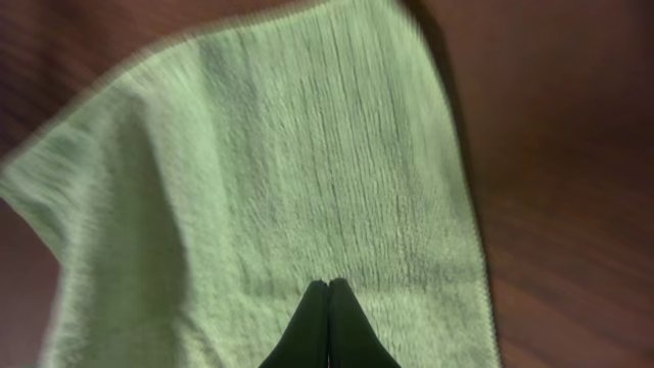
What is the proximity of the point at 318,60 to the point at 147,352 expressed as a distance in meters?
0.188

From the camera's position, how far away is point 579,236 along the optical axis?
0.150 m

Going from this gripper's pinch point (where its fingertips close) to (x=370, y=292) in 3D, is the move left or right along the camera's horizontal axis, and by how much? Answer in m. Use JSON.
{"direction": "right", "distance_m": 0.024}

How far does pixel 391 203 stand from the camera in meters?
0.170

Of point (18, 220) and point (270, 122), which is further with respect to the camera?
point (18, 220)

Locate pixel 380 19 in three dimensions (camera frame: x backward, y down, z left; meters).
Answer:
(-0.170, -0.084, -0.029)

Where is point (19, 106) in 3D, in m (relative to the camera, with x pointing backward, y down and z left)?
(-0.238, -0.055, 0.220)

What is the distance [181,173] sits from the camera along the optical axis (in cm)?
20.1

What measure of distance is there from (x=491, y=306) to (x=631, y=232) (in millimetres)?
68

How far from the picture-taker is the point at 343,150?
0.582 ft

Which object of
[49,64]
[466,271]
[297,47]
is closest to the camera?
[466,271]

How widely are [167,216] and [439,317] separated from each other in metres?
0.164

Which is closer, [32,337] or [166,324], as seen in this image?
[166,324]

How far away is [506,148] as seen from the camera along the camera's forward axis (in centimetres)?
15.7

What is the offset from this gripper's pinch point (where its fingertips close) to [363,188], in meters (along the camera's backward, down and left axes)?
(-0.079, -0.032, -0.021)

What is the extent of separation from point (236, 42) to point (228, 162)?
0.229 ft

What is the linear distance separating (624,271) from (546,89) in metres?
0.088

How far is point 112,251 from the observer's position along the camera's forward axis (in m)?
0.178

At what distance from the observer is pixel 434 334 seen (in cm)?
16.4

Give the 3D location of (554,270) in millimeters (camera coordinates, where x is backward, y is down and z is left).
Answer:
(-153, 41, -107)

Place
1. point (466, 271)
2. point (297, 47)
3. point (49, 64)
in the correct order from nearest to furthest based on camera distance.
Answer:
point (466, 271), point (297, 47), point (49, 64)

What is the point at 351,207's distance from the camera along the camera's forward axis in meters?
0.176

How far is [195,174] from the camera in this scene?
0.651ft

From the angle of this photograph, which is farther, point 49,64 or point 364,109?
point 49,64

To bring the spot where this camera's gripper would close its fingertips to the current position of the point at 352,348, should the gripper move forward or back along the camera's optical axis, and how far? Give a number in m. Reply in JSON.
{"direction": "back", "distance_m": 0.036}

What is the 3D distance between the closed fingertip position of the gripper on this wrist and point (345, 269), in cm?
8.4
